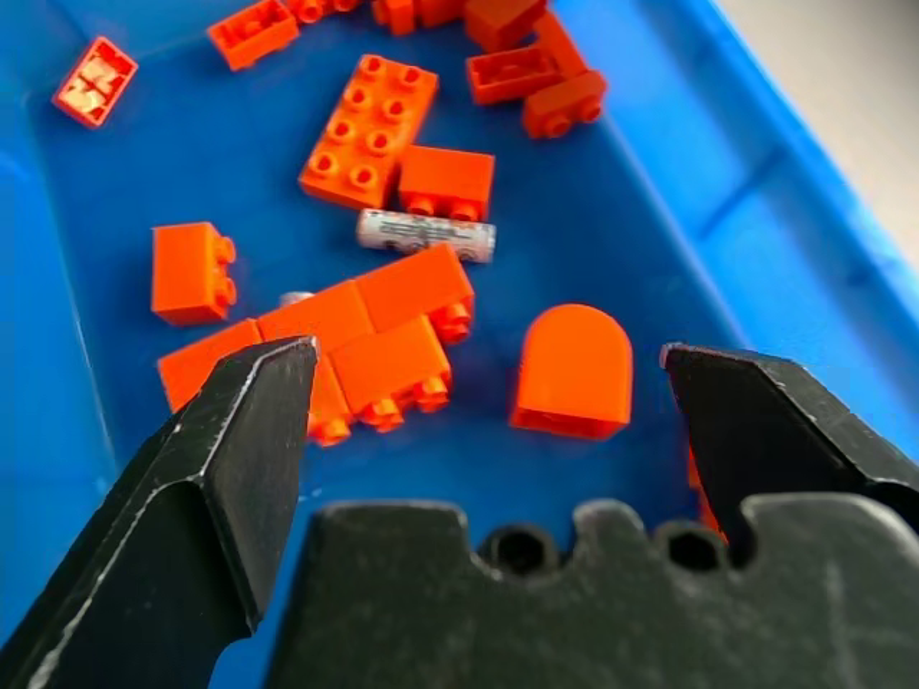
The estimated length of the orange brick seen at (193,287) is 0.032 meters.
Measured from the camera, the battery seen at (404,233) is 0.182 meters away.
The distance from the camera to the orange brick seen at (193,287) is 0.172 meters.
